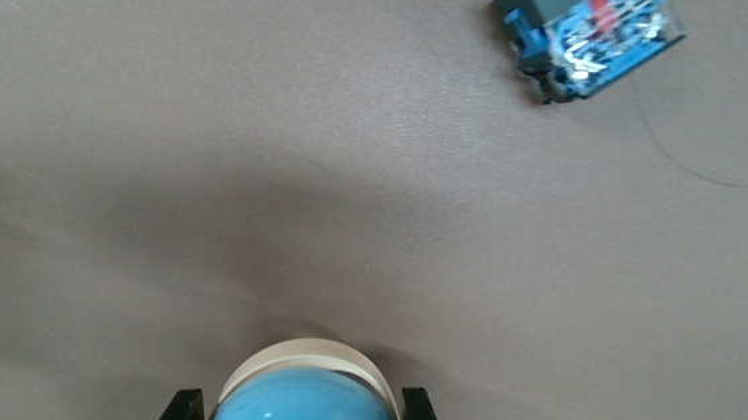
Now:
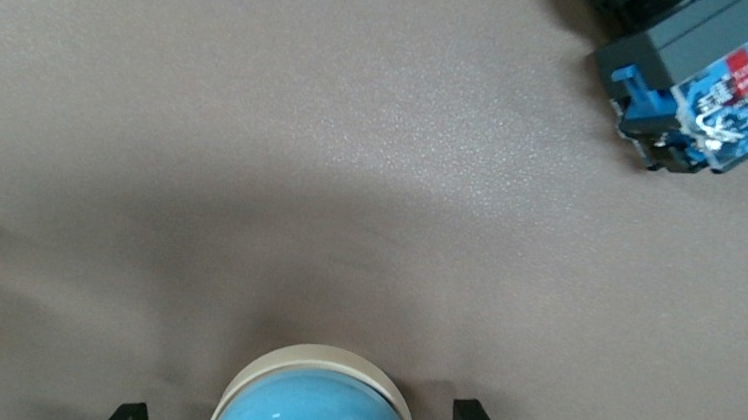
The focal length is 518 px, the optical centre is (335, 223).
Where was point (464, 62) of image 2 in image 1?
[383, 9]
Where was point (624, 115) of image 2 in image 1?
[521, 55]
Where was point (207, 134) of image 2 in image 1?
[162, 75]
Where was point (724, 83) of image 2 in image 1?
[587, 21]
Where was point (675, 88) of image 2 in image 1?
[547, 26]
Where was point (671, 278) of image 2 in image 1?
[565, 197]
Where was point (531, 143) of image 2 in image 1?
[442, 81]
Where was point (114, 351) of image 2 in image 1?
[86, 267]
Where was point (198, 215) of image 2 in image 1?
[155, 147]
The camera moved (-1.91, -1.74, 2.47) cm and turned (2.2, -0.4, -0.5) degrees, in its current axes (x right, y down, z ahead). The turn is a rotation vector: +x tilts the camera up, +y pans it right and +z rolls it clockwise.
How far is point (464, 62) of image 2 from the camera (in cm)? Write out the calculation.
In image 1: (383, 9)
Lens distortion: small
Corrected for the turn = (383, 9) rotated by (-2.2, 0.4, 0.5) degrees = (388, 32)
Disparity in x = 388 - 464 = -76 px
Pixels from centre = 388 - 335 = 53 px
Depth = (focal length × move right - pixels from centre × move ahead) / disparity = (518 × (-1.91) - 53 × 2.47) / (-76) = (-989.38 - 130.91) / (-76) = -1120.29 / (-76) = 14.7 cm
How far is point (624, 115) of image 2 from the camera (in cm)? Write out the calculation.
In image 1: (521, 55)
Lens distortion: small
Corrected for the turn = (521, 55) rotated by (-2.2, 0.4, 0.5) degrees = (524, 78)
Disparity in x = 524 - 624 = -100 px
Pixels from centre = 524 - 335 = 189 px
Depth = (focal length × move right - pixels from centre × move ahead) / disparity = (518 × (-1.91) - 189 × 2.47) / (-100) = (-989.38 - 466.83) / (-100) = -1456.21 / (-100) = 14.6 cm
